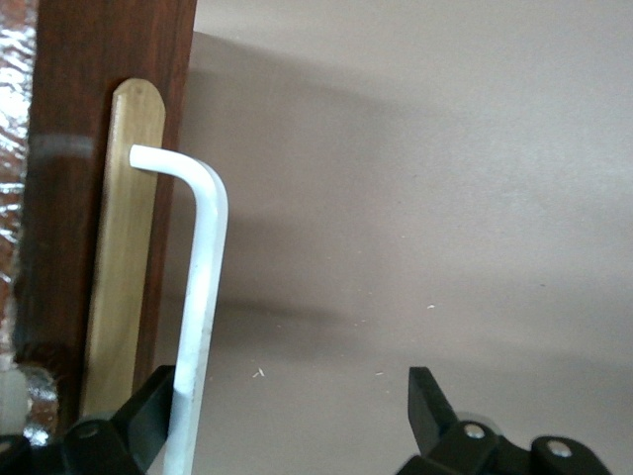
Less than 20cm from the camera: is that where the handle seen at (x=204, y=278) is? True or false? true
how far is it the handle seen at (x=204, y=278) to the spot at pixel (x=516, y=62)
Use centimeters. Estimated: 24.3cm.
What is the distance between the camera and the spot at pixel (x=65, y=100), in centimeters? Roughly 11.3cm.
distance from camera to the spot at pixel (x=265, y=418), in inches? Estimated at 11.5in.
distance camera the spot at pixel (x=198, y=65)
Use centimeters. Estimated at 27.0cm.
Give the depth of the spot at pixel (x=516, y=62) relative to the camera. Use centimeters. Depth: 24.9cm.
